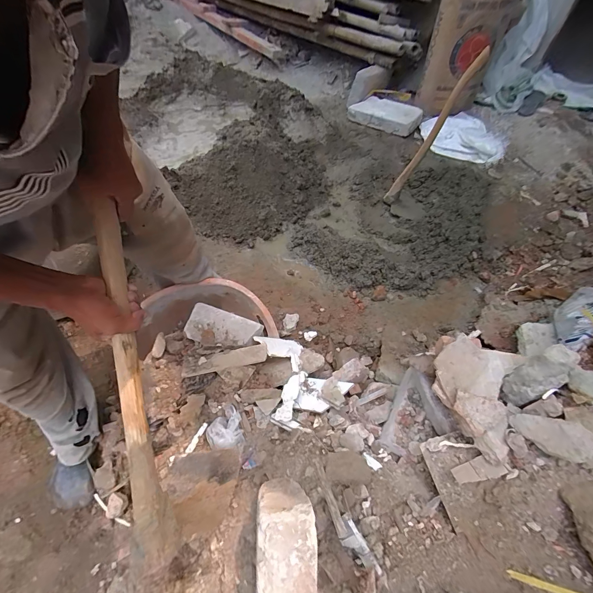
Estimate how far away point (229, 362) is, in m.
0.773
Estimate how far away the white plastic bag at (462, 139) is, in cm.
153.0
